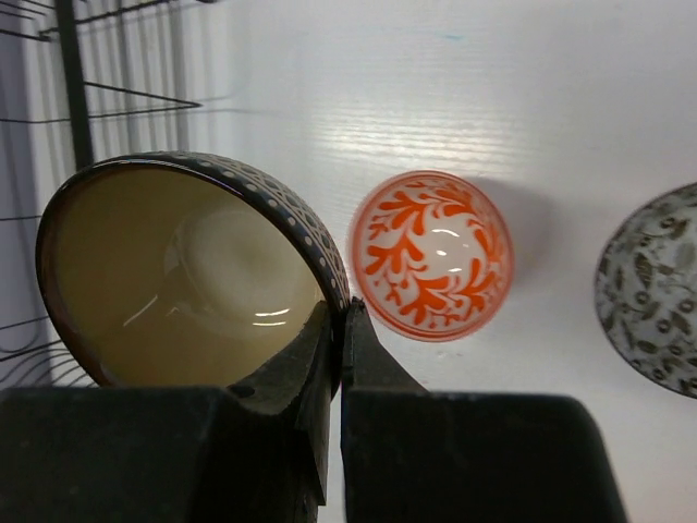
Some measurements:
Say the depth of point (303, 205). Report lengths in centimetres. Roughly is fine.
14
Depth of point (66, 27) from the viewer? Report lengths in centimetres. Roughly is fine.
27
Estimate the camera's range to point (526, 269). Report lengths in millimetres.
308
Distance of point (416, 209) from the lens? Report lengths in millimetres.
317
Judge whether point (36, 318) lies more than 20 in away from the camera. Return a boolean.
True
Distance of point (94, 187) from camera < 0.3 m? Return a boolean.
True
